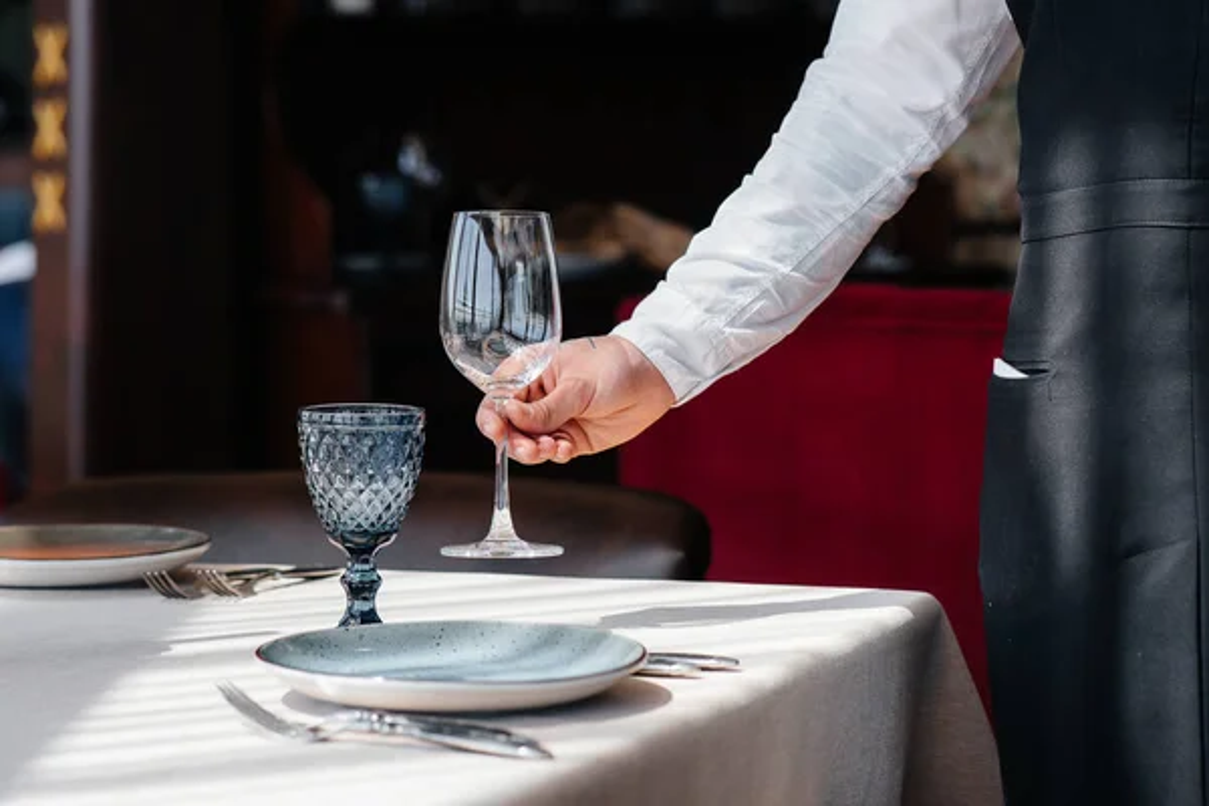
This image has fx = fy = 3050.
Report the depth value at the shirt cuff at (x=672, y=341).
Maybe 252.7 cm.

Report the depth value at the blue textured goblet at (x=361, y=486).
Maybe 206.5 cm.

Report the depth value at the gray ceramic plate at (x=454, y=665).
Maybe 189.8 cm.

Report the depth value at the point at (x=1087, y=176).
Maybe 229.1 cm.

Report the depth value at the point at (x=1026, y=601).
Maybe 233.1 cm.

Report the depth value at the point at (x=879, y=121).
Maybe 256.5 cm.

